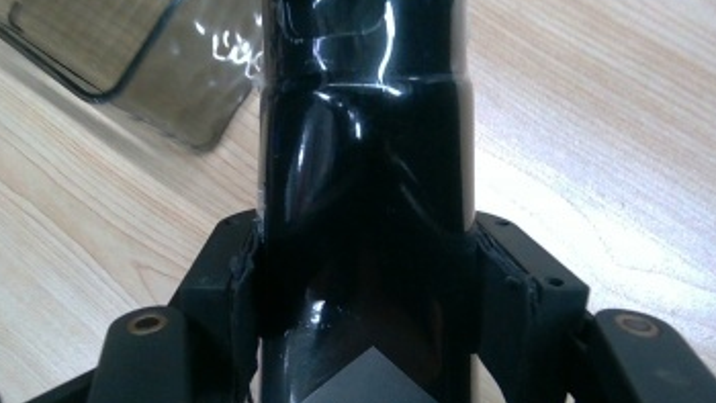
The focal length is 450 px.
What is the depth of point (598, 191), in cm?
18.2
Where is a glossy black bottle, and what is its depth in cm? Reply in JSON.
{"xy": [365, 309], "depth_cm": 7.6}
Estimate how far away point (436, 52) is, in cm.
7.5
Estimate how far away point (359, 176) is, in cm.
7.5
